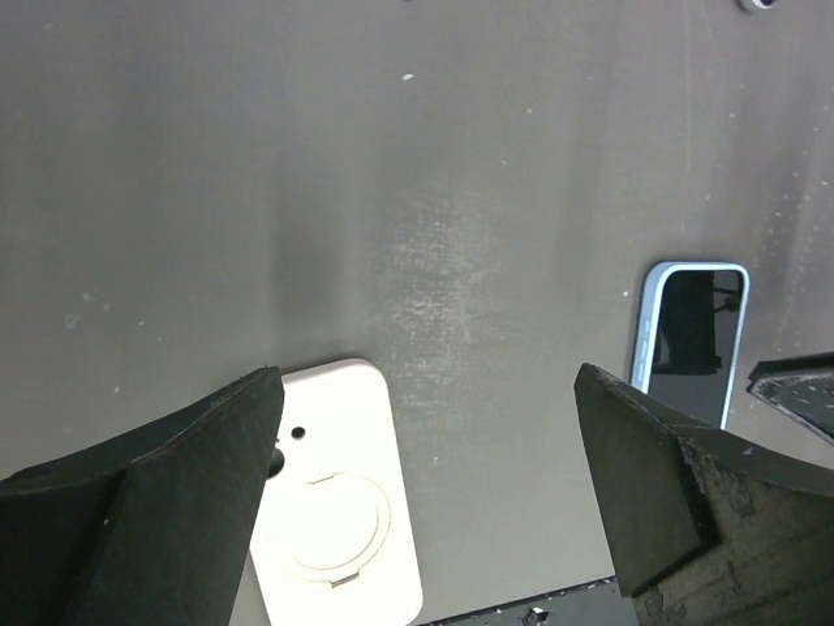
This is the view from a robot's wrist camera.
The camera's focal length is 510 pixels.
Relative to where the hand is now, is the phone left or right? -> right
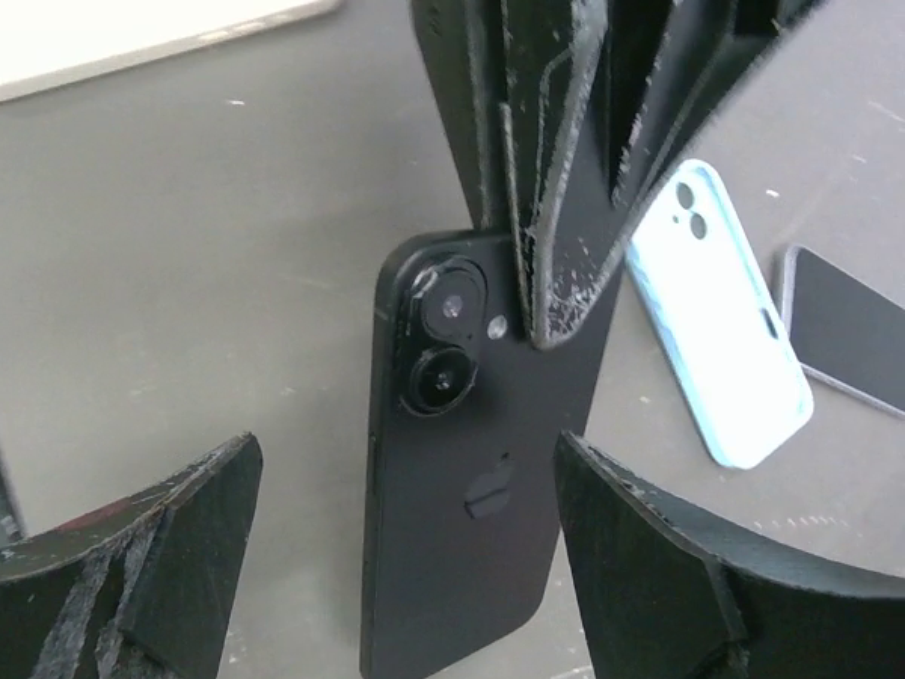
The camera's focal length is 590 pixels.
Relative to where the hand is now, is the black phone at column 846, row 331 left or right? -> right
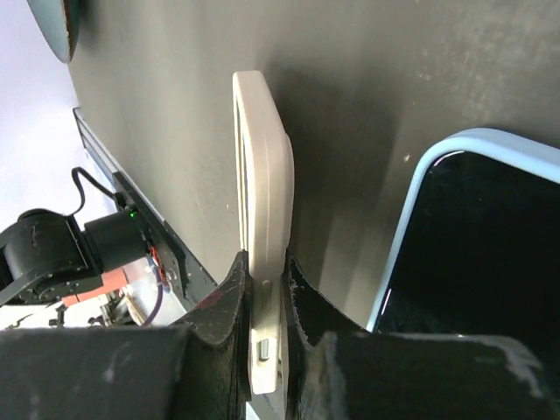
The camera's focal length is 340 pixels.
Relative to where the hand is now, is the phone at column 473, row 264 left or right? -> right
